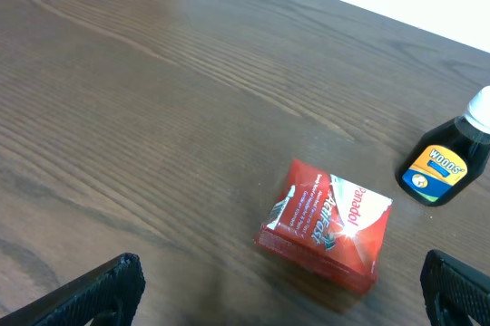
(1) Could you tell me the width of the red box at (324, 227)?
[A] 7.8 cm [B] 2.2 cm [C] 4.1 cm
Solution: A
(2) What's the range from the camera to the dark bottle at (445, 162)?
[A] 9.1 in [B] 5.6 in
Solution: A
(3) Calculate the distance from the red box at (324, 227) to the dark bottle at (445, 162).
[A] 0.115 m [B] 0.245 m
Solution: A
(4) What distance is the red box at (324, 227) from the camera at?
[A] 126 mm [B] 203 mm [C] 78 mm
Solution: B
